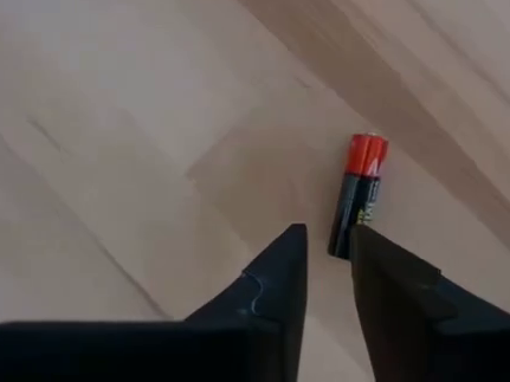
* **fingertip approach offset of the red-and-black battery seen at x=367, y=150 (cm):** 4.4
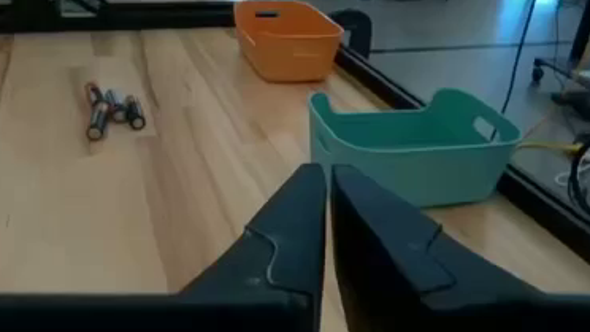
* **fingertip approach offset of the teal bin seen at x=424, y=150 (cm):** 20.2
